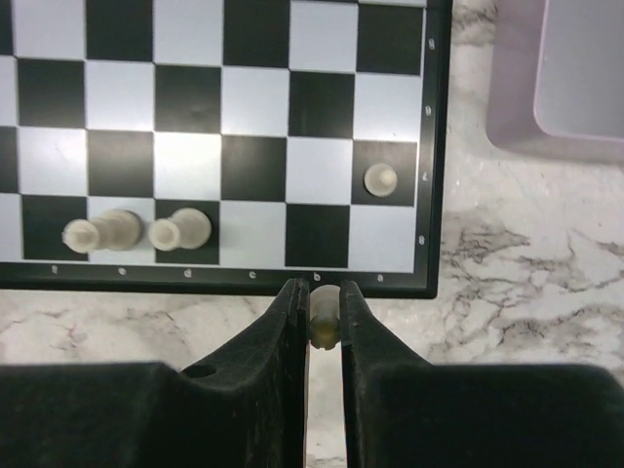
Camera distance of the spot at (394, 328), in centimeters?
23.0
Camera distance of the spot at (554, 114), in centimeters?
21.6
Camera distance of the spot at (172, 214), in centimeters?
20.9
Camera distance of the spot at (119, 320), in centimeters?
23.2
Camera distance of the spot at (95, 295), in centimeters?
23.1
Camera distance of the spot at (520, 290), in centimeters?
22.7
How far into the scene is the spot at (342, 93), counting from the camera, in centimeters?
20.3
